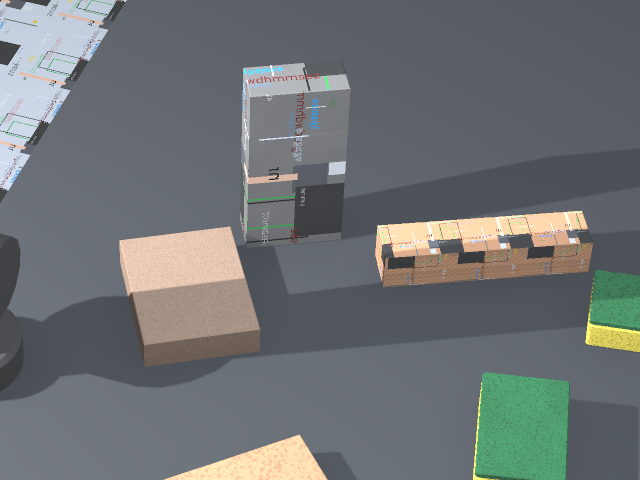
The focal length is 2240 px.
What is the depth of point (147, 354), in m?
1.868
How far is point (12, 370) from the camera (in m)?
1.847
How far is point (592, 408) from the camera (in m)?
1.865
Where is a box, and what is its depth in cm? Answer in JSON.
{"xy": [483, 248], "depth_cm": 194.7}
